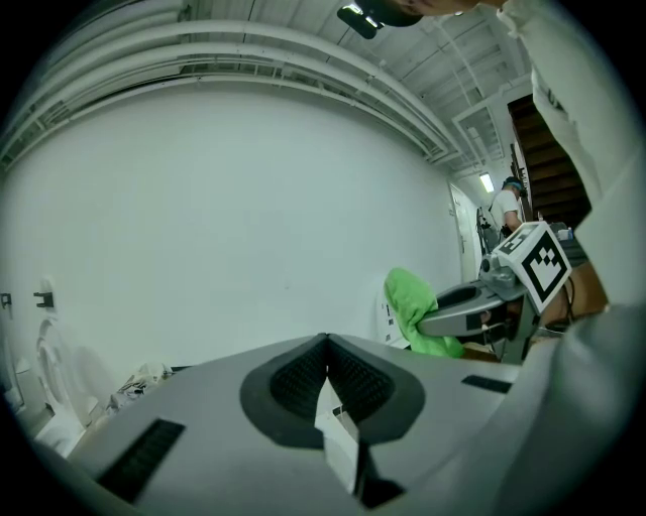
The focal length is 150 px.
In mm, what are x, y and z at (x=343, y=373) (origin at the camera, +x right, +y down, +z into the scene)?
(14, 75, 85)

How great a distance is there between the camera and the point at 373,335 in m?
0.996

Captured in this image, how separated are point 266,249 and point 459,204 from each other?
127.36 inches

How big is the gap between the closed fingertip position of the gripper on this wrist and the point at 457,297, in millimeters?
198

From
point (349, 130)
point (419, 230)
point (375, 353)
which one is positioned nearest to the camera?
point (375, 353)

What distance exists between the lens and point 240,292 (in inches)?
26.46

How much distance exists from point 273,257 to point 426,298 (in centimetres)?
70.9

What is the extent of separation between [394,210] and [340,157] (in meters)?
0.616

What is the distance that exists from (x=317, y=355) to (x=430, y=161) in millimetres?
2619

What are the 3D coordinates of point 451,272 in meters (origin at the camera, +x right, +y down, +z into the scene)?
(1.734, 0.190, 1.686)

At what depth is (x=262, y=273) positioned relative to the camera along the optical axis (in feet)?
2.384

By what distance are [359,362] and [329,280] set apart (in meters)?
0.812

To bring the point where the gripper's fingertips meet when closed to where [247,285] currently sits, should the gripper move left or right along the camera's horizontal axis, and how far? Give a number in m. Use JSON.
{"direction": "left", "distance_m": 0.370}

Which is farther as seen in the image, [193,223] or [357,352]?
[193,223]

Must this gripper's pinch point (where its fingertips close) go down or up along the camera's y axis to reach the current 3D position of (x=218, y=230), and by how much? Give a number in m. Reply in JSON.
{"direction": "up", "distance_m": 0.190}

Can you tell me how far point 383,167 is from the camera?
1.204 meters

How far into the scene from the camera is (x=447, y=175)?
78.80 inches

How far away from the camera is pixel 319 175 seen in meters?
0.908

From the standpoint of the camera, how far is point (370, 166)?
113.1 centimetres

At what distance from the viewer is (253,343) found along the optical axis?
2.204 ft

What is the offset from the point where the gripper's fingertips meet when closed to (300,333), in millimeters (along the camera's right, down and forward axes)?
(-129, 355, 667)

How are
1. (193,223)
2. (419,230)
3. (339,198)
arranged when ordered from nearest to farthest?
(193,223) → (339,198) → (419,230)

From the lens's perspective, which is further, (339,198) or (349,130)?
(349,130)

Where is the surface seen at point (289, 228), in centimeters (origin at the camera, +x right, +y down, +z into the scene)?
(-18.0, -16.4, 80.3)

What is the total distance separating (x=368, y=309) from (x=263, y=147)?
4.065ft

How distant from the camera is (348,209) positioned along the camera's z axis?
986 millimetres
